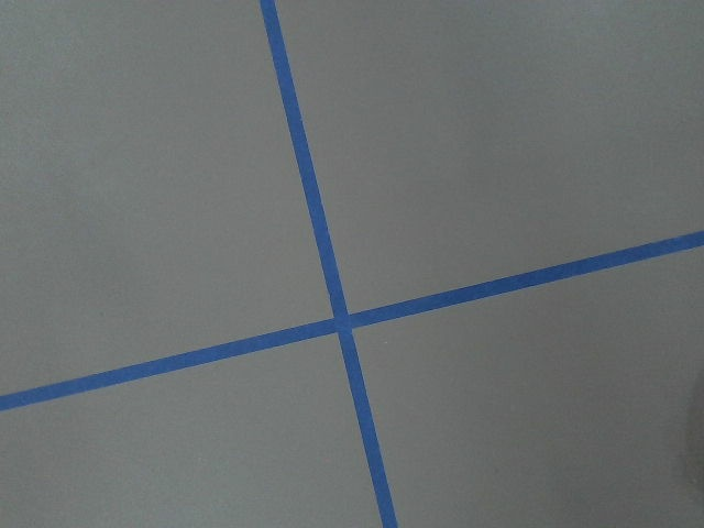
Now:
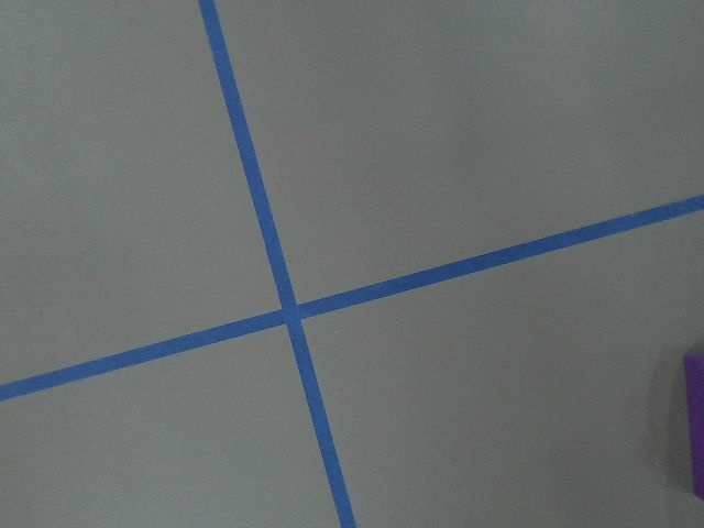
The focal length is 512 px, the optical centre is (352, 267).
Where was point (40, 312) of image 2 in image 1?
[99, 313]
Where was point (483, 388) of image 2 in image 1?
[527, 402]
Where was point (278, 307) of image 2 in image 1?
[330, 316]
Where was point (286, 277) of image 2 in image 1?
[339, 287]
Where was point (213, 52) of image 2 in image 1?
[276, 67]
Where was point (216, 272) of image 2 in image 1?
[271, 280]
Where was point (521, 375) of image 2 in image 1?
[565, 390]
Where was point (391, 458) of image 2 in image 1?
[435, 466]
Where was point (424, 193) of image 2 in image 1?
[475, 209]
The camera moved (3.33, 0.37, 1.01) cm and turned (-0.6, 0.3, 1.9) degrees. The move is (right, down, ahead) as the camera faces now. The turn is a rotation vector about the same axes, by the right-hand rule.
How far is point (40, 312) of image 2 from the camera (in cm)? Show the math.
Match in image 1: (99, 313)
Lens distortion: small
With the camera's turn undone = (99, 313) rotated by (0.6, -0.3, -1.9) degrees = (97, 316)
Disparity in x = 97 - 40 = 57 px
Pixels from centre = 97 - 352 = -255 px
Depth = (focal length × move right - pixels from centre × move ahead) / disparity = (512 × 3.33 - (-255) × 1.01) / 57 = (1704.96 - (-257.55)) / 57 = 1962.51 / 57 = 34.4 cm
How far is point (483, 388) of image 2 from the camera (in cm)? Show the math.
Match in image 1: (527, 402)
Lens distortion: small
With the camera's turn undone = (527, 402) rotated by (0.6, -0.3, -1.9) degrees = (528, 390)
Disparity in x = 528 - 483 = 45 px
Pixels from centre = 528 - 352 = 176 px
Depth = (focal length × move right - pixels from centre × move ahead) / disparity = (512 × 3.33 - 176 × 1.01) / 45 = (1704.96 - 177.76) / 45 = 1527.2 / 45 = 33.9 cm
